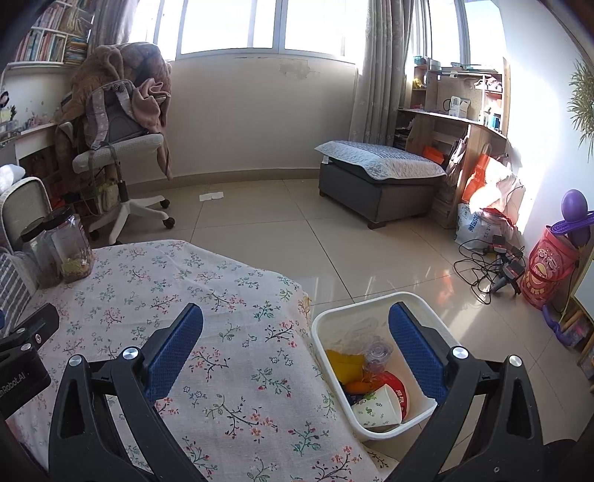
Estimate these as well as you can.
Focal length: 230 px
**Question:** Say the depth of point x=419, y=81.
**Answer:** 147.6 cm.

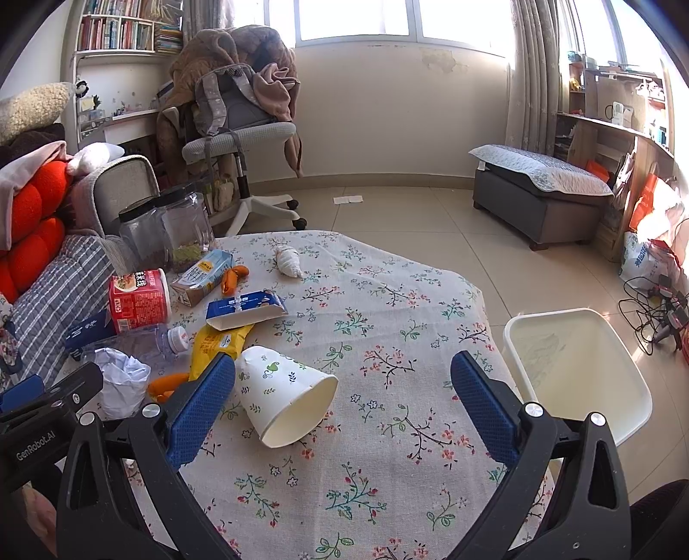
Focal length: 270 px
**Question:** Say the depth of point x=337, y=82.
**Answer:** 137.2 cm.

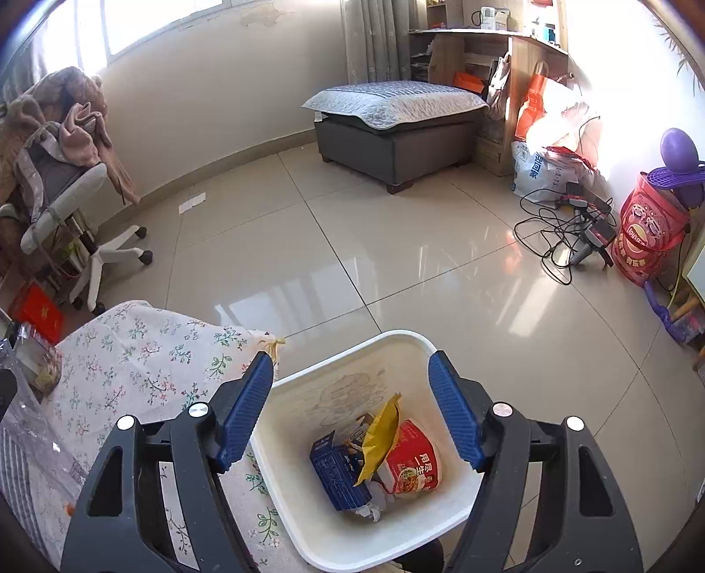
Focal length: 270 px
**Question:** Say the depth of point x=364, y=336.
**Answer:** 61.4 cm.

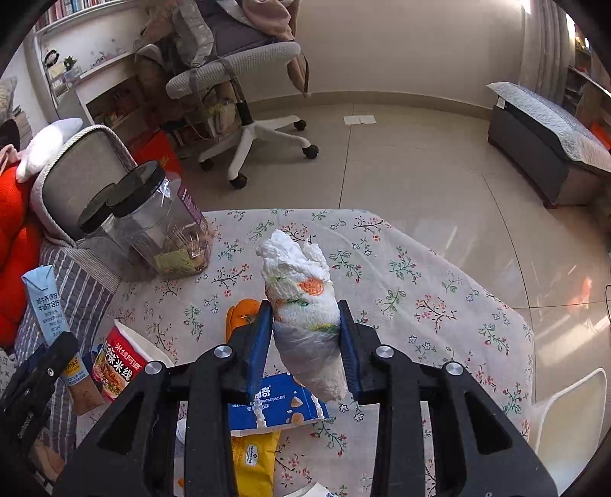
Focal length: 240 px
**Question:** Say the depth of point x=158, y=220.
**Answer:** 25.3 cm.

